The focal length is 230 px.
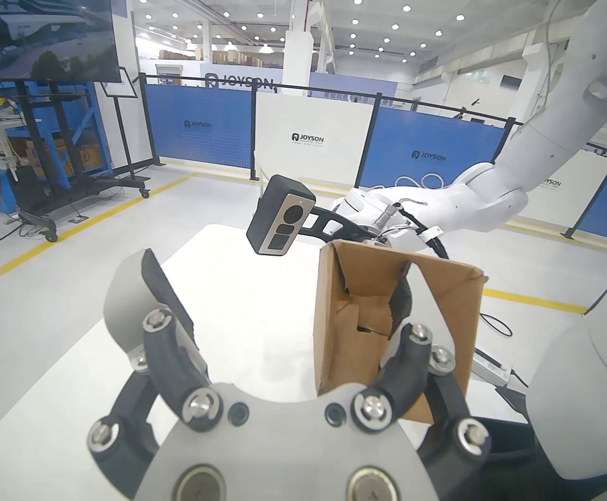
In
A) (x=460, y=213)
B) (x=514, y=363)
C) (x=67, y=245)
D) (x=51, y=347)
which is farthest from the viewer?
(x=67, y=245)

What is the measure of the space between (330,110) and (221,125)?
141.0 centimetres

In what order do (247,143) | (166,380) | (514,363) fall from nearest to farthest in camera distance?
(166,380) < (514,363) < (247,143)

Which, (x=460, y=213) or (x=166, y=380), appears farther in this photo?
(x=460, y=213)

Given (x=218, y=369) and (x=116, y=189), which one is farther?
(x=116, y=189)

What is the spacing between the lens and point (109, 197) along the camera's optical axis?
2253 millimetres

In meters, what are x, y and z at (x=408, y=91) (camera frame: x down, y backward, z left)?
(-2.493, -3.317, -1.806)

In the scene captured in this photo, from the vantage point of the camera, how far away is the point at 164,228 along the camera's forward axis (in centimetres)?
186.4

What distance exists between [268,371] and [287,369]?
32mm

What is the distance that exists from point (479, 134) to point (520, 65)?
240.9 cm

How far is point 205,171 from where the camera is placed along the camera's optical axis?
3.271 metres

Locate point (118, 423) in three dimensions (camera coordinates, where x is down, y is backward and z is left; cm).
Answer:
(5.1, -6.3, 5.2)

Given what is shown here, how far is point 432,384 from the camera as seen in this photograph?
7.6 cm

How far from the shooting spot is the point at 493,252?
6.897ft

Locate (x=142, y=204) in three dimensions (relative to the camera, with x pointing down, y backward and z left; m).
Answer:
(-0.496, -2.191, 1.457)

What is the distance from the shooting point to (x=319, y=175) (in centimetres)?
306.0

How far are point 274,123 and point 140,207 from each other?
6.025 ft

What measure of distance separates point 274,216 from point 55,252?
6.713ft

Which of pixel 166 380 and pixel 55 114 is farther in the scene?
pixel 55 114

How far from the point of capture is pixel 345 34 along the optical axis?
3.892 m

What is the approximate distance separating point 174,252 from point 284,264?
4.186ft

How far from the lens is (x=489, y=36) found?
333.7cm

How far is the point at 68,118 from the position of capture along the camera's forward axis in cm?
195.7
